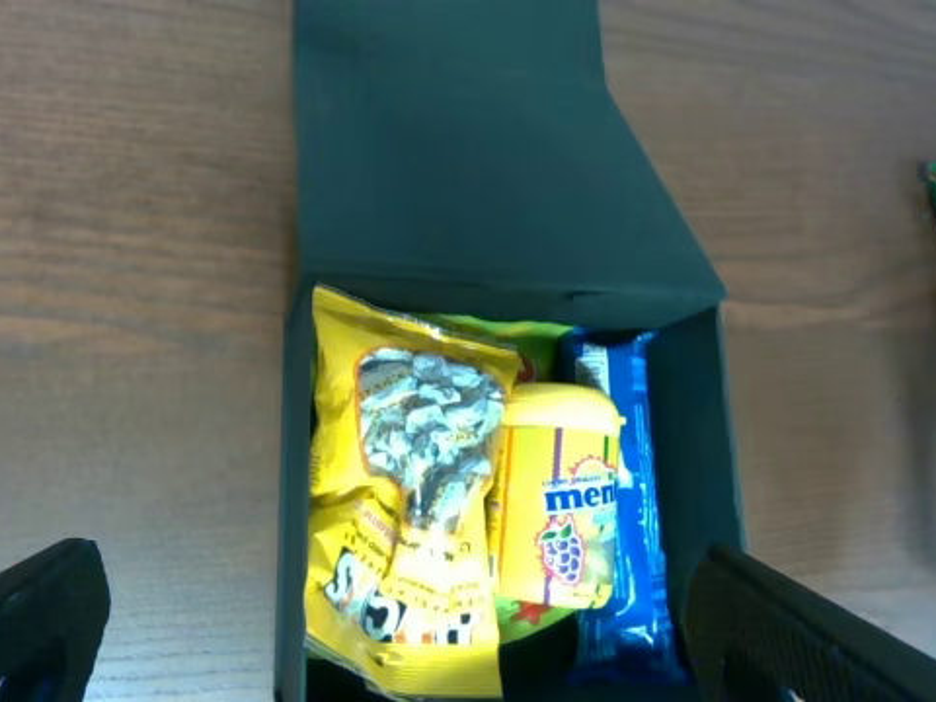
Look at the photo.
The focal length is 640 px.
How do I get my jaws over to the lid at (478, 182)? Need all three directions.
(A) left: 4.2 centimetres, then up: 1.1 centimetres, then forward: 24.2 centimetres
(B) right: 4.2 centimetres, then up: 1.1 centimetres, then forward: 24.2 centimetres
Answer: B
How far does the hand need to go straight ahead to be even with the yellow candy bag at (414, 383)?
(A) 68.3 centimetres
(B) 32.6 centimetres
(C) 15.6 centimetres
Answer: C
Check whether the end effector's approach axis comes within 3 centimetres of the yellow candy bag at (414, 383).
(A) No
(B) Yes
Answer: A
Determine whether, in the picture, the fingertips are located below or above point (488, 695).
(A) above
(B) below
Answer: A
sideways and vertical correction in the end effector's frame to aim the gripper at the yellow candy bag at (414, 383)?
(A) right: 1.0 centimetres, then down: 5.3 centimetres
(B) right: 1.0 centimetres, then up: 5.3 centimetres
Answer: A
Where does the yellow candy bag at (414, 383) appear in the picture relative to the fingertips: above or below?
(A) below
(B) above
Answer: B
